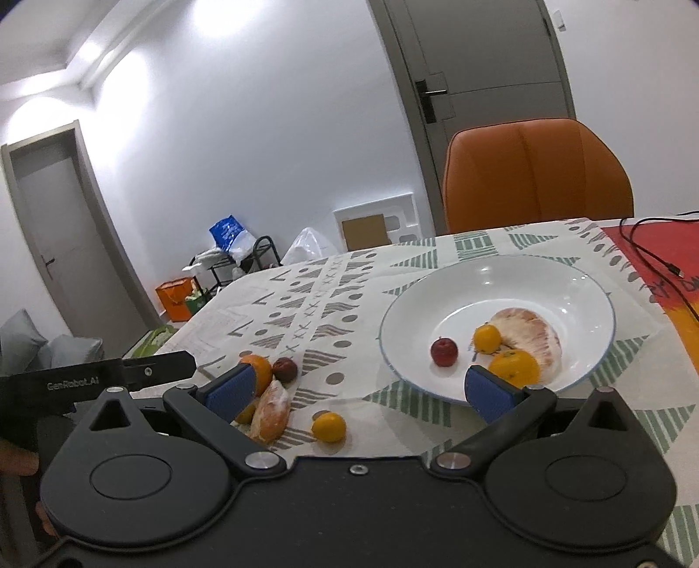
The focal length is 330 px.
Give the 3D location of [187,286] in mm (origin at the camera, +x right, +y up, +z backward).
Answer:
(-1291, 14, -2210)

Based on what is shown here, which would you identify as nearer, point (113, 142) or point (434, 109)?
point (434, 109)

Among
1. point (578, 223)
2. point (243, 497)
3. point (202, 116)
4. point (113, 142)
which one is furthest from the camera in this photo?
point (113, 142)

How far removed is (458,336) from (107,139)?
118.37 inches

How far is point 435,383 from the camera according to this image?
24.8cm

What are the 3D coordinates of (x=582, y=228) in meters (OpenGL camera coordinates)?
(0.338, 0.092, -0.405)

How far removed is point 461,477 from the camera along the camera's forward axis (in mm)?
51

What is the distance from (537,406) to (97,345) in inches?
69.64

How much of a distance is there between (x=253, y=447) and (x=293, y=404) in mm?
243

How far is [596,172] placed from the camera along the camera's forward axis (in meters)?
0.572

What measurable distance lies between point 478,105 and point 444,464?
1.707m

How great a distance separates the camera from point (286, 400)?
0.915 ft

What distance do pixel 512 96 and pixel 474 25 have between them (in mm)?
418

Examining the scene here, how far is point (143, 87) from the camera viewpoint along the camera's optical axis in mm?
1631

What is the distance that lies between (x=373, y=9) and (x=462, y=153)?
1257 mm

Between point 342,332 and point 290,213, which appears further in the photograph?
point 290,213

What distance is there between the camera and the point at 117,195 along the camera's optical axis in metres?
2.121

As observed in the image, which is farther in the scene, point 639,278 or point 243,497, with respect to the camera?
point 639,278

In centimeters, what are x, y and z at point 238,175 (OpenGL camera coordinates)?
(-75.4, 70.9, -186.1)

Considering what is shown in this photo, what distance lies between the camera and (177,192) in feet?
6.587

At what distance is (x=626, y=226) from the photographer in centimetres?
38.0

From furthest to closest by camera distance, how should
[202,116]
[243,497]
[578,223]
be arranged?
[202,116] → [578,223] → [243,497]

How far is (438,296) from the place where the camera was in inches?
13.18
